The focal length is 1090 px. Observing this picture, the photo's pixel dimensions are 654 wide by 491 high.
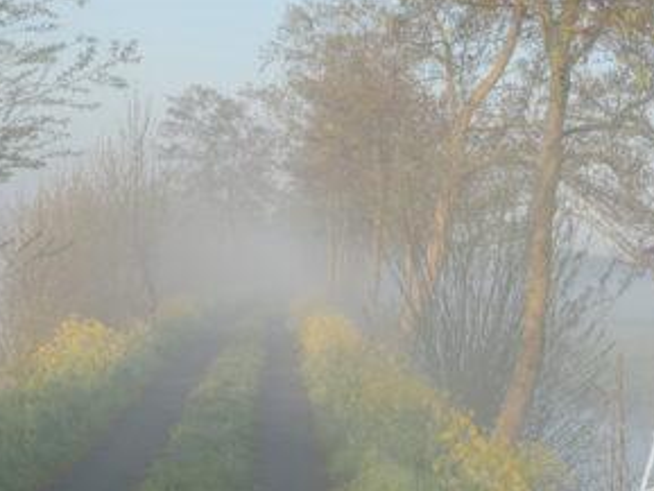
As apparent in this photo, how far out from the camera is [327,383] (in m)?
19.5

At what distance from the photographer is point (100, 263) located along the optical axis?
29.0m

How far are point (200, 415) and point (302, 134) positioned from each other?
668 inches

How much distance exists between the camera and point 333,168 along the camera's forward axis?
30.0 metres

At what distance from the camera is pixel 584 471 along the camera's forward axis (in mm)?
23106

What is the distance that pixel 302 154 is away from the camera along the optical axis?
1448 inches

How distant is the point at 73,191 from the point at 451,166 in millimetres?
11741

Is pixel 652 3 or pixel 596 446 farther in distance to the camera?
pixel 596 446

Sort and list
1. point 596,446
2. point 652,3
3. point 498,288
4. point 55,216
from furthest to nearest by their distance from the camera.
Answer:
1. point 55,216
2. point 596,446
3. point 498,288
4. point 652,3

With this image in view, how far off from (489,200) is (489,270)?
5.61ft

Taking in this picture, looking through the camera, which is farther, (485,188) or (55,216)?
(55,216)

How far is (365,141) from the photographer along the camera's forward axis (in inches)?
1037

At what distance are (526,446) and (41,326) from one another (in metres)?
12.7

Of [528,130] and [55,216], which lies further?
[55,216]

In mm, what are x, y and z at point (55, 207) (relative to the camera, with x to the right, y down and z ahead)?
(-6920, -978, 27452)

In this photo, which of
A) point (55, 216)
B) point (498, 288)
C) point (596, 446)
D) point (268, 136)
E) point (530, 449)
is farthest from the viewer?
point (268, 136)

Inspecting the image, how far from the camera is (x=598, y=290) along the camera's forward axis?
1866 centimetres

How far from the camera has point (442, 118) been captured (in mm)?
23829

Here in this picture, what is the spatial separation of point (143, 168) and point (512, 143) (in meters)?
13.1

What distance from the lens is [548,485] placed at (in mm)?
15061

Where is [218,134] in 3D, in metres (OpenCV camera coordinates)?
(-5.64, -5.73, 56.27)

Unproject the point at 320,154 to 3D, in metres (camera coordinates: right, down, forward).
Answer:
(-0.21, -2.55, 30.90)

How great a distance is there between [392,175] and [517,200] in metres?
4.43
